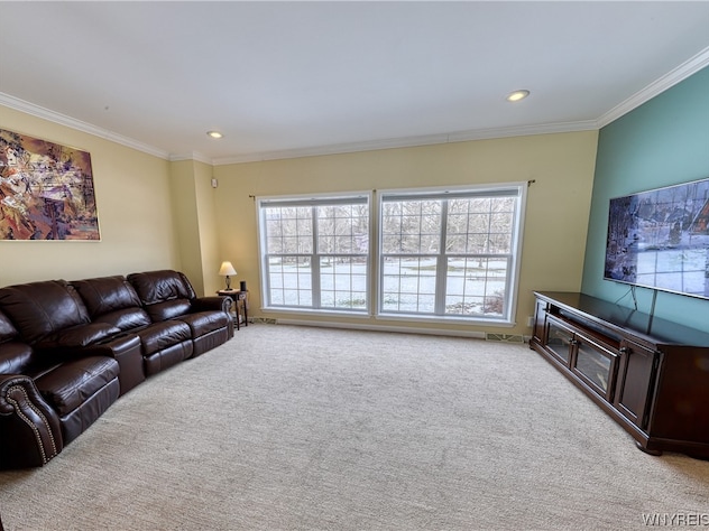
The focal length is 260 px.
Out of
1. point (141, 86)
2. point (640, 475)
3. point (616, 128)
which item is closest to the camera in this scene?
point (640, 475)

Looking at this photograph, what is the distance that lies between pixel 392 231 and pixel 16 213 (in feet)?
12.4

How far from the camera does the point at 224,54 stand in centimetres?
174

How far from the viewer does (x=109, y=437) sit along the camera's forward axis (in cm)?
174

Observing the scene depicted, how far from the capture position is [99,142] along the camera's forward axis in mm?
2940

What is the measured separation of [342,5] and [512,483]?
277 cm

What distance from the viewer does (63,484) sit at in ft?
4.62

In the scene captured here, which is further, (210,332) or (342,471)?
(210,332)

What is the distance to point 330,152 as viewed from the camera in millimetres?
3533

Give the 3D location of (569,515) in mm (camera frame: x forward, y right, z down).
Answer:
(1240, 1039, 1213)

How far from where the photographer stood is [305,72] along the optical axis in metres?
1.93

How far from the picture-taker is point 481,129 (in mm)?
3000

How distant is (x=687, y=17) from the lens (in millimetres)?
1466

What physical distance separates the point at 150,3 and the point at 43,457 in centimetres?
262

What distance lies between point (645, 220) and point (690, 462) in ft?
5.62

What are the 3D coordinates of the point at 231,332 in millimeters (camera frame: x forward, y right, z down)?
(3387, -1626, 882)

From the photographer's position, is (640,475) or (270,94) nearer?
(640,475)

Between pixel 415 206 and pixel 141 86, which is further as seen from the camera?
pixel 415 206

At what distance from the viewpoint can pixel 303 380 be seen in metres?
2.45

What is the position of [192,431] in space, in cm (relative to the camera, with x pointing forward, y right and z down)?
(179, -113, 116)

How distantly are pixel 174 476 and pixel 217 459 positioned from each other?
0.70 ft

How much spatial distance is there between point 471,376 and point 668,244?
1832mm

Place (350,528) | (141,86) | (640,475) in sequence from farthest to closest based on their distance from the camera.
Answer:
(141,86) > (640,475) > (350,528)
